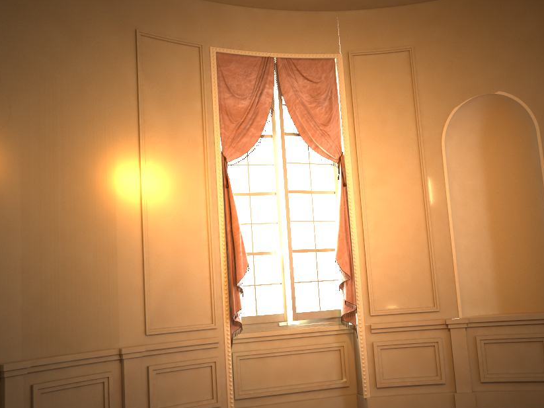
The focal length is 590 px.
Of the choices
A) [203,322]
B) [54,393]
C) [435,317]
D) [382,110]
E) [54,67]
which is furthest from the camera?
[382,110]

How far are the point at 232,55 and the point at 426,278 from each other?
9.94 feet

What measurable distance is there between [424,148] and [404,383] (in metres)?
2.41

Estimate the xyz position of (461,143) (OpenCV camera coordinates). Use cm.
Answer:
(206, -66, 632)

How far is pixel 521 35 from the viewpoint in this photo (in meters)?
5.88

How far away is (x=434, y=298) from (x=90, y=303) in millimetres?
3281

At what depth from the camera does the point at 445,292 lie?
5.84 m

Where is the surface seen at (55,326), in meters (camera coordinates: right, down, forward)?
(-1.67, 0.95, 4.59)

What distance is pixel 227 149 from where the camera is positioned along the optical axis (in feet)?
19.3

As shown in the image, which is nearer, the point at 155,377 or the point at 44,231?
the point at 44,231

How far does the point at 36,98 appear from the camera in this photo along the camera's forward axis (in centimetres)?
475

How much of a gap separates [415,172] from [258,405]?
9.38 feet

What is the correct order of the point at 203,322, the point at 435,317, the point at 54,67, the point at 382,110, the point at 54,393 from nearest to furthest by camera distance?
the point at 54,393
the point at 54,67
the point at 203,322
the point at 435,317
the point at 382,110

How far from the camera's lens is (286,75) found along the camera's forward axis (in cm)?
623

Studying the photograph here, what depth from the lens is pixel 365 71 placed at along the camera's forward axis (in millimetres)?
6296

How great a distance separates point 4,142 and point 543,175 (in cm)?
479

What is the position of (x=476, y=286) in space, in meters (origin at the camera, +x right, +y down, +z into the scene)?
(2.17, 0.87, 6.09)

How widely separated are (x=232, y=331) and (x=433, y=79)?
3.34 m

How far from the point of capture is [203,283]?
553 cm

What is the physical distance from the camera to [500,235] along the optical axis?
6167mm

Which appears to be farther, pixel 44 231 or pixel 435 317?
pixel 435 317

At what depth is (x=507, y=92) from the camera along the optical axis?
588cm
